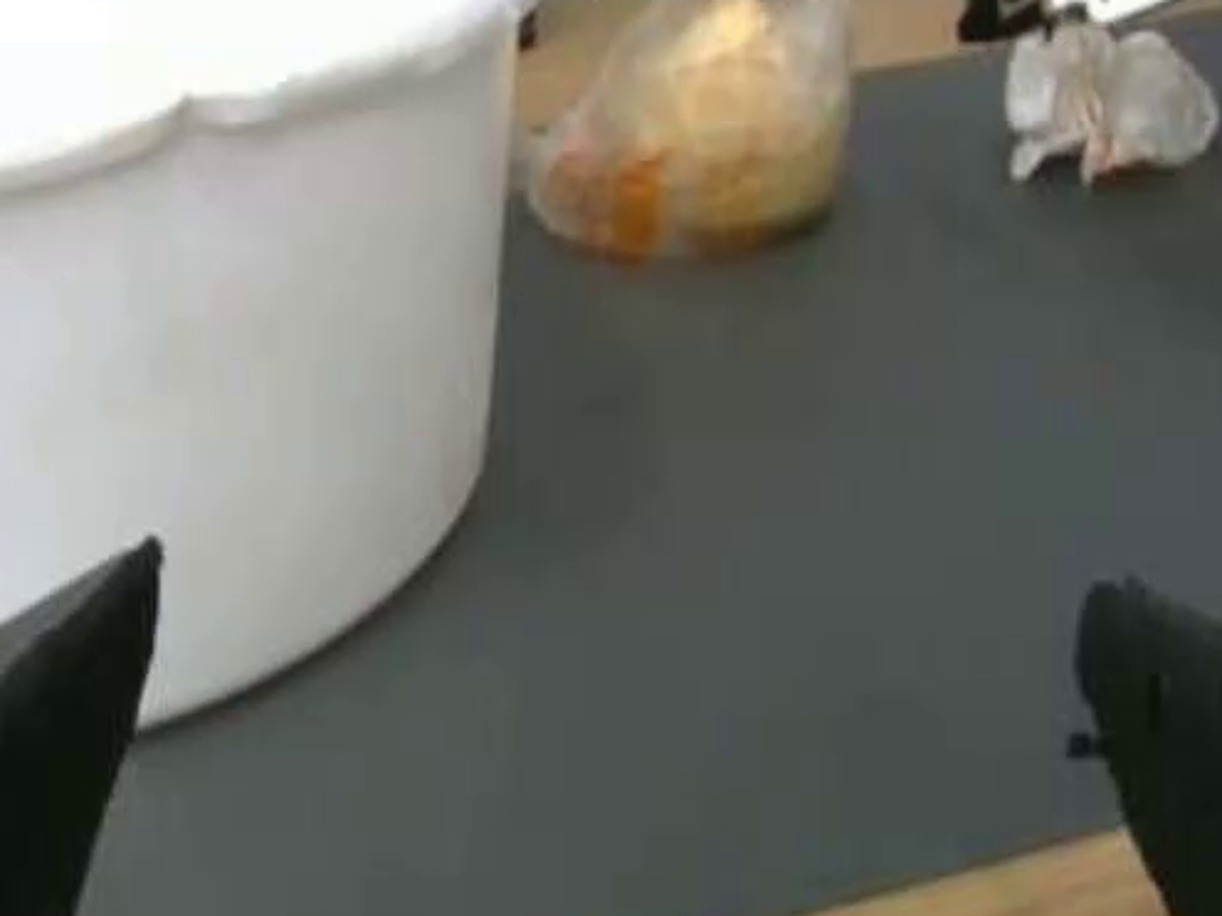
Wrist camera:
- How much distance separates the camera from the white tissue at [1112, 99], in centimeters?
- 40.9cm
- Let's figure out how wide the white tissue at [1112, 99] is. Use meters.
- 0.043m
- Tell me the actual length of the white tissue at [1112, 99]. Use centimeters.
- 6.9cm
